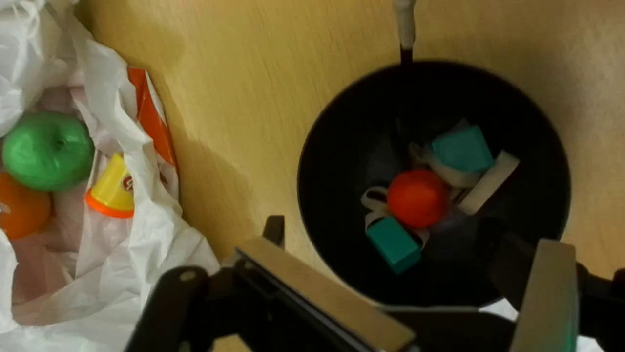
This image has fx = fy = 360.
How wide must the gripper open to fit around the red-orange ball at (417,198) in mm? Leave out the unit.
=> 46
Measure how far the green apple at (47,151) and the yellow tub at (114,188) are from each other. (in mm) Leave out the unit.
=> 70
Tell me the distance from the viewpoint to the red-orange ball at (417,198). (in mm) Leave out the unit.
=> 268
